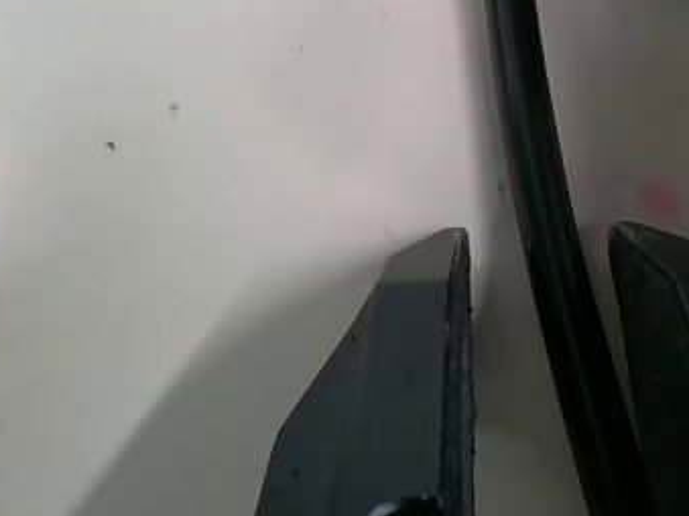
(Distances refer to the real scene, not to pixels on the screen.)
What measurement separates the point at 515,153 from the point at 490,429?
0.035 meters

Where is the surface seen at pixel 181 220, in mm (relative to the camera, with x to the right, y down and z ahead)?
(-22, -5, 112)

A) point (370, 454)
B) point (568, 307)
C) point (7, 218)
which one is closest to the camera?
point (370, 454)

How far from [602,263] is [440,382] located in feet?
0.135

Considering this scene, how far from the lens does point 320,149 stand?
0.111m

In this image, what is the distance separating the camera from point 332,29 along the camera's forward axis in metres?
0.115

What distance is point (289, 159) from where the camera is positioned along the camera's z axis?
112mm

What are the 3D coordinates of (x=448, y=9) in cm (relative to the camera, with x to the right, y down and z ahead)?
(1.5, -3.6, 11.3)

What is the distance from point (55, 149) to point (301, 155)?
0.035 metres

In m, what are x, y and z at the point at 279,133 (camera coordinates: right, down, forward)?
(-0.009, -0.017, 0.113)

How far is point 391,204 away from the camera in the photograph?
0.351 ft

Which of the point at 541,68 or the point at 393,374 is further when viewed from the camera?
the point at 541,68

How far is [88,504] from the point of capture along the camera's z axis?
4.08 inches

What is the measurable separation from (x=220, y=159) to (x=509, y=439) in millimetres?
54

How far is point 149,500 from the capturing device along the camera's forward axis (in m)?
0.103

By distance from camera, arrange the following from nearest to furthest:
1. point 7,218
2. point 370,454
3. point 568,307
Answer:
point 370,454 < point 568,307 < point 7,218

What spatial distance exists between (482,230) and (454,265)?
2.0cm

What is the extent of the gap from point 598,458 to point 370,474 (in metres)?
0.037

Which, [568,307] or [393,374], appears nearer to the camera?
[393,374]

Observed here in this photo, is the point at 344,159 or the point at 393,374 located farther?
the point at 344,159

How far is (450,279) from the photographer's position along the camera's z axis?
0.268ft

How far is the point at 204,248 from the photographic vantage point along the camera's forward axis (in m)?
0.110

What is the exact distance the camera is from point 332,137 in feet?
0.365
